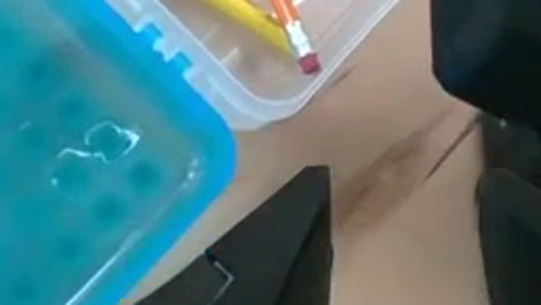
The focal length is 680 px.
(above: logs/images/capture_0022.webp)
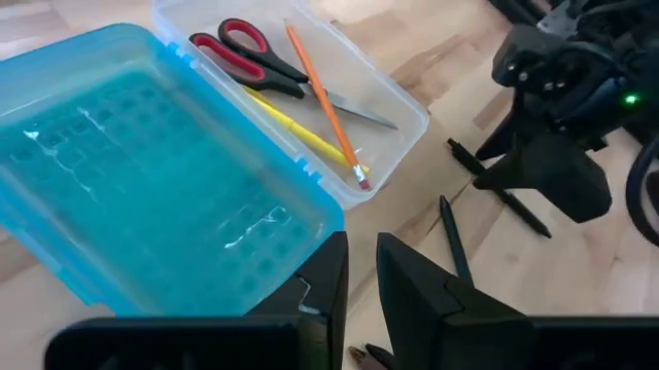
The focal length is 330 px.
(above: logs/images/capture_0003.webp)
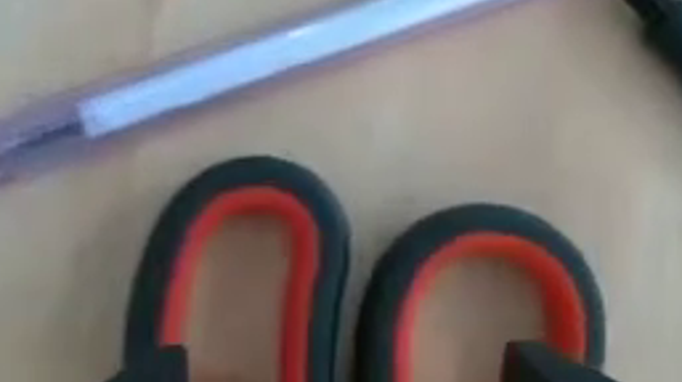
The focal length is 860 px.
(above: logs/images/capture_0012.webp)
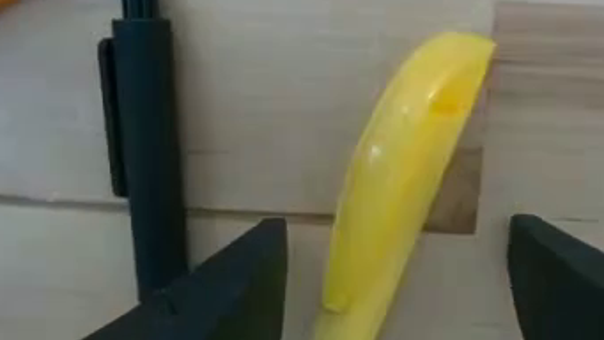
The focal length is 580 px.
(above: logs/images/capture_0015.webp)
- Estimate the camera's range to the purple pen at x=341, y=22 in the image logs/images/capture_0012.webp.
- 132 mm
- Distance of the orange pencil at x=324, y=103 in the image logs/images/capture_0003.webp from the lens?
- 310 mm
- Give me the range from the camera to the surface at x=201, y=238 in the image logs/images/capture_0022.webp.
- 276 mm
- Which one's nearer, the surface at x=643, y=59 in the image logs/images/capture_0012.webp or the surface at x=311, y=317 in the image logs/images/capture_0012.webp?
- the surface at x=311, y=317 in the image logs/images/capture_0012.webp
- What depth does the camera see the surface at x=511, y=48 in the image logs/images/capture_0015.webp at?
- 97 mm
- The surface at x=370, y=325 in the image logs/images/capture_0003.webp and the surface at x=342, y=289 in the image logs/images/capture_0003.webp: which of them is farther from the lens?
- the surface at x=370, y=325 in the image logs/images/capture_0003.webp
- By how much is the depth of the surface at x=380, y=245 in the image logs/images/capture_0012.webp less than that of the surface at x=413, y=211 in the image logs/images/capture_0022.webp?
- 169 mm
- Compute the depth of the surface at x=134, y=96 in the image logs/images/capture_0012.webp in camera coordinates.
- 125 mm
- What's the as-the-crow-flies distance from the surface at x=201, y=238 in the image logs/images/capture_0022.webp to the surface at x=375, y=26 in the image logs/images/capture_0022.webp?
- 118 mm
